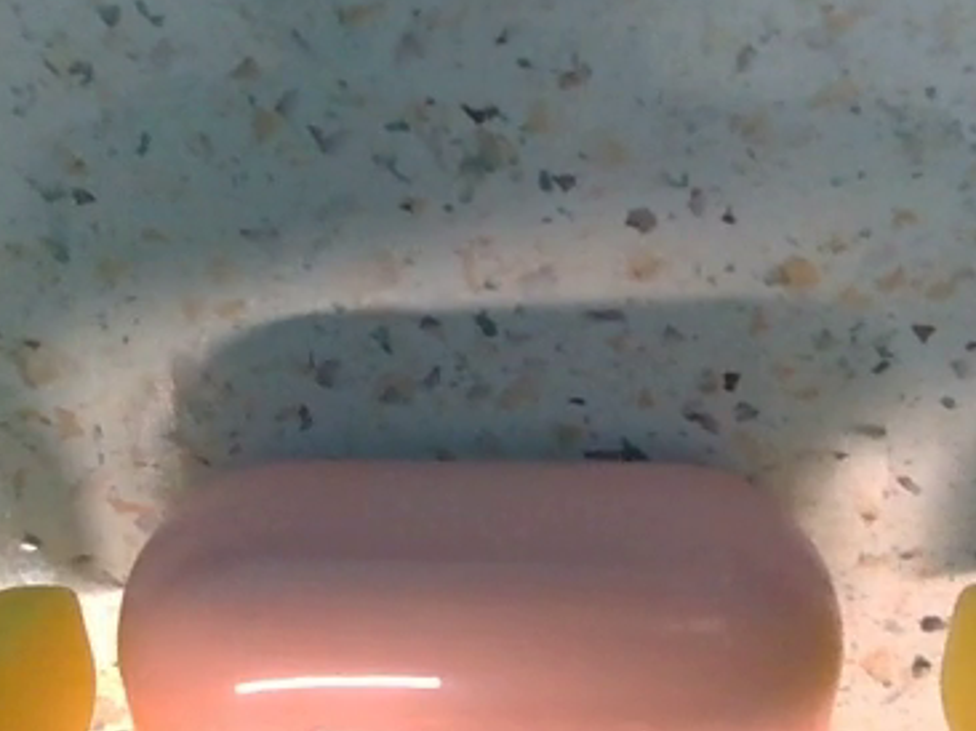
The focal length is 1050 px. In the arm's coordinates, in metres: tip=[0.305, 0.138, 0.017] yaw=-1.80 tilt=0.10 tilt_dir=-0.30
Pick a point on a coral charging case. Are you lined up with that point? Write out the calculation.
Coral charging case: pixel (476, 657)
Spot straight below the gripper: (515, 638)
Error right in the image ≈ -0.003 m
Error up in the image ≈ 0.009 m
Image right, in the arm's axes = (cos(yaw), sin(yaw)) = (cos(-1.80), sin(-1.80)) = (-0.227, -0.974)
Image up, in the arm's axes = (-sin(yaw), cos(yaw)) = (0.974, -0.227)
Move = error right × image right + error up × image up = -0.003 × (-0.227, -0.974) + 0.009 × (0.974, -0.227) = (0.009, 0.001) m
Target = tip + move = (0.305, 0.138) + (0.009, 0.001) = (0.314, 0.139) m
Length of the move = √(0.009² + 0.001²) = 0.009 m
Lined up (within 0.02 m)? 0.009 < 0.02, so yes
